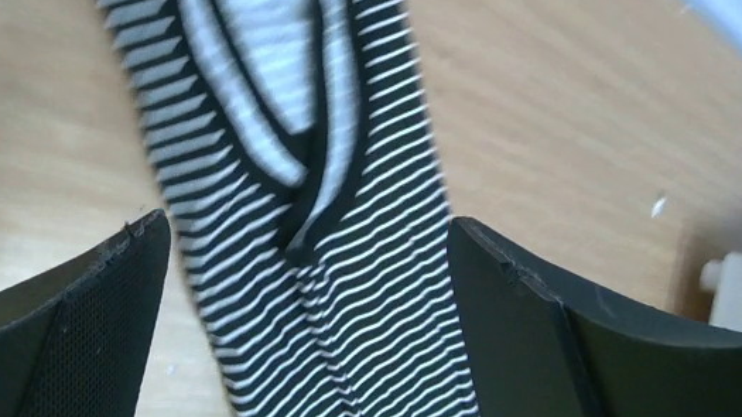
Approach-axis distance from fingertips to the striped cloth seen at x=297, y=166, please. Round it.
About 12 cm.
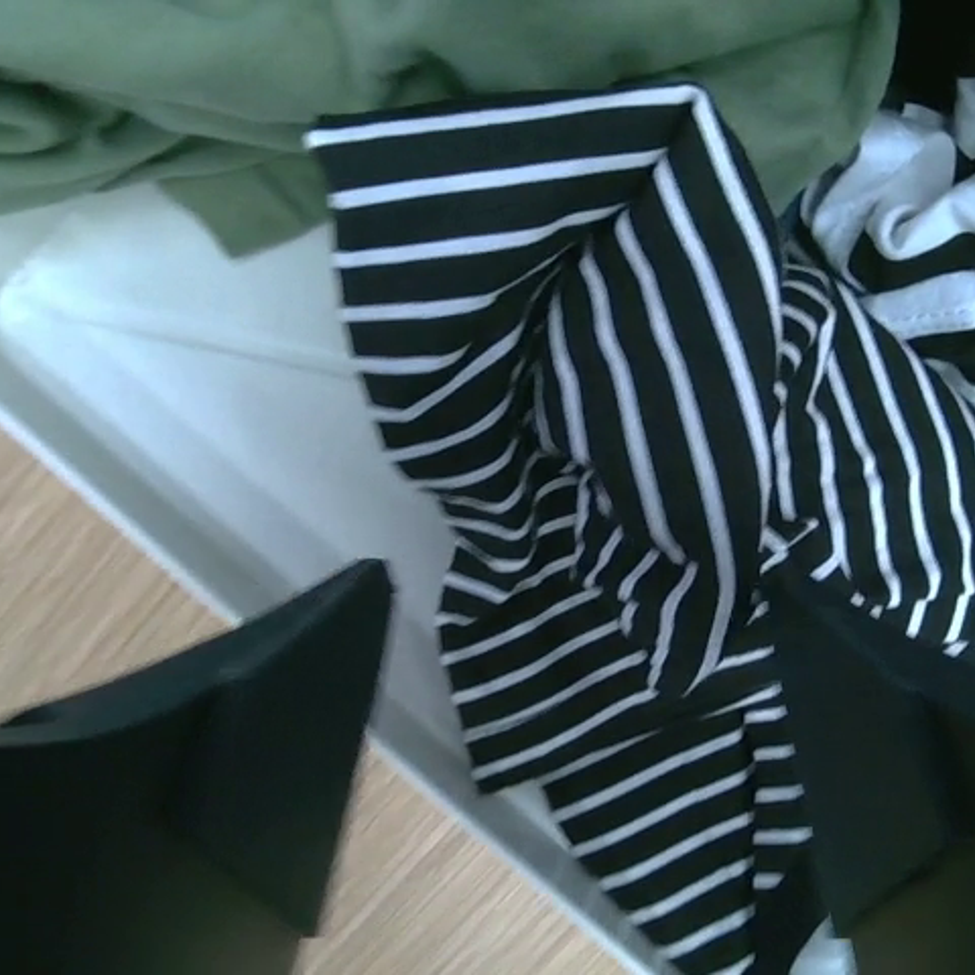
Approach-axis distance from fingertips to the cloth seen at x=252, y=59, please. Round it.
About 4 cm.
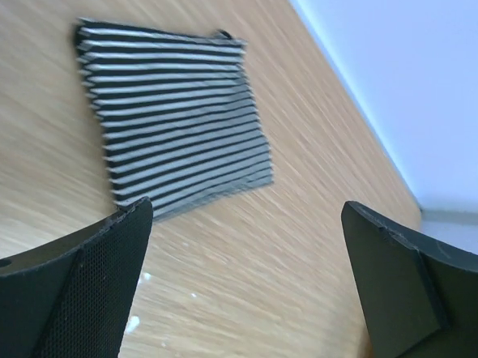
Approach-axis distance from fingertips to the striped cloth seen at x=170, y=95, please. Round it.
About 17 cm.
